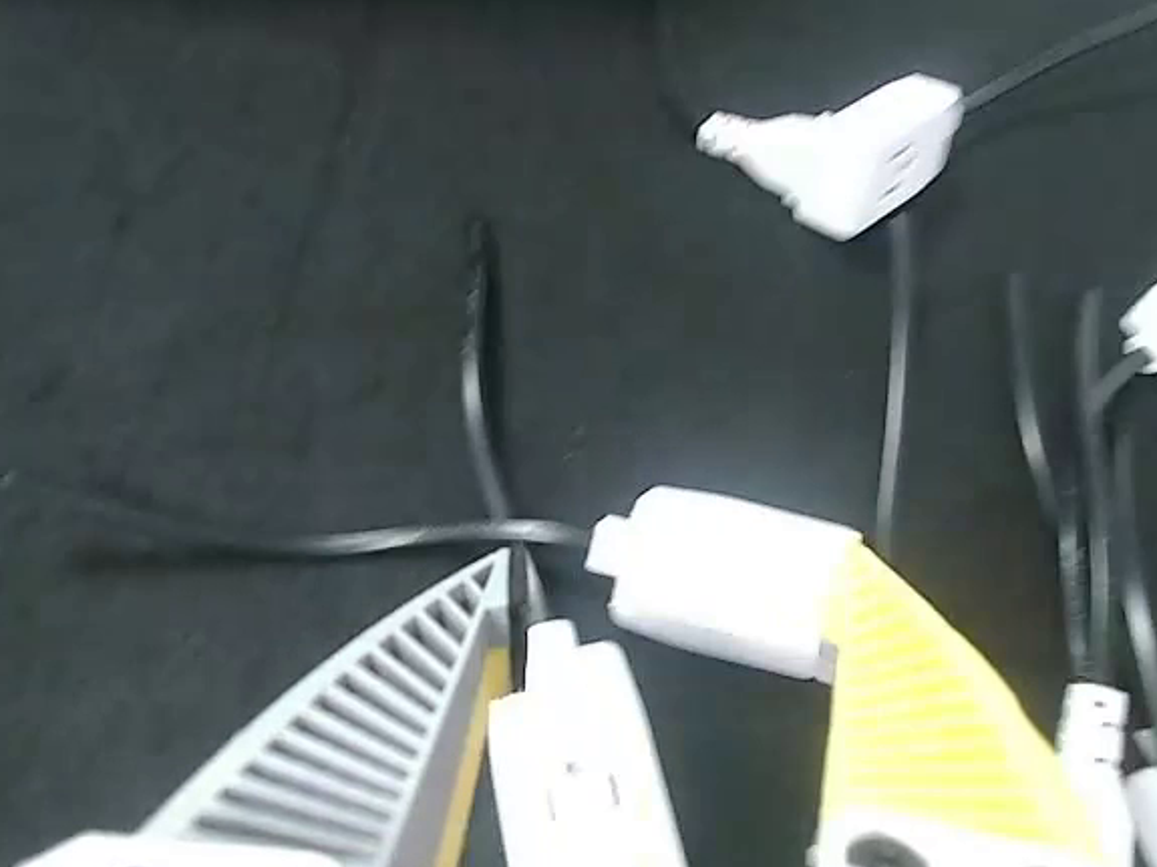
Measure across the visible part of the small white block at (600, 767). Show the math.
Physical size ≈ 3.2 cm
Edges: (494, 786), (659, 758)
Apparent size = √((659 - 494)² + (786 - 758)²) = 167 px
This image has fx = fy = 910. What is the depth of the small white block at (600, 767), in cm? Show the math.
Distance from the camera = focal length · physical size / apparent size = 910 · 3.2 / 167 = 17.4 cm
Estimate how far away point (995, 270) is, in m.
0.27
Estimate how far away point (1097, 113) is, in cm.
30.7
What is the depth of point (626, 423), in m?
0.23
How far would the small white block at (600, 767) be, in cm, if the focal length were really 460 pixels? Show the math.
Distance from the camera = focal length · physical size / apparent size = 460 · 3.2 / 167 = 8.8 cm
